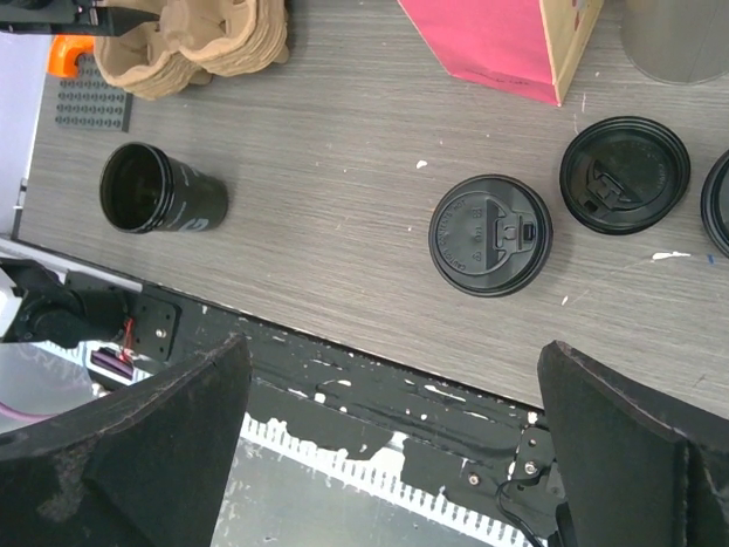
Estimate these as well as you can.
1. How far apart sideways are the gripper tips and the black lid at <490, 223>, and in what direction in centimetres?
Right by 6.6 cm.
2. How far in front of the tool tip does the black lid at <490, 223> sit along the gripper's axis, ignoring sideways offset in centimetres?
Approx. 18.3 cm.
